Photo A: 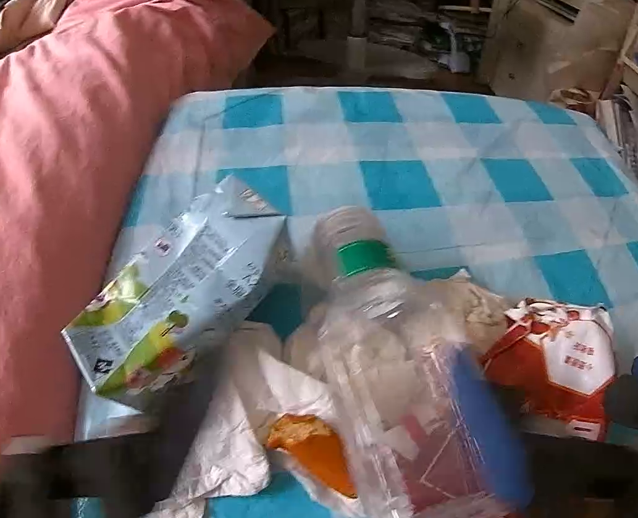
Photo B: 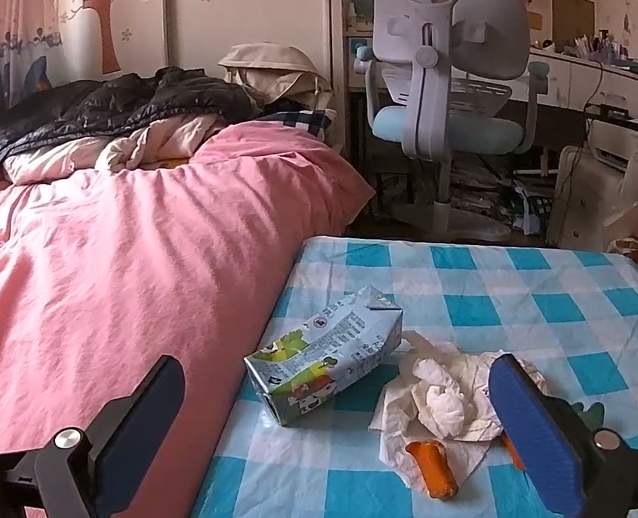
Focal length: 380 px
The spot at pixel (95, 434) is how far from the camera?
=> 7.1 cm.
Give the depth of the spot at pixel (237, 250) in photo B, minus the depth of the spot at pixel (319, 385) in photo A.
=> 25.4 cm.
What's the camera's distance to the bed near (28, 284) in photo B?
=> 36.9 cm.
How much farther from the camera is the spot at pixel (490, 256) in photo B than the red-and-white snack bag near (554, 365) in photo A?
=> 33.6 cm.
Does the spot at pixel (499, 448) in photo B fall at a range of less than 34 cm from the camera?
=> Yes.
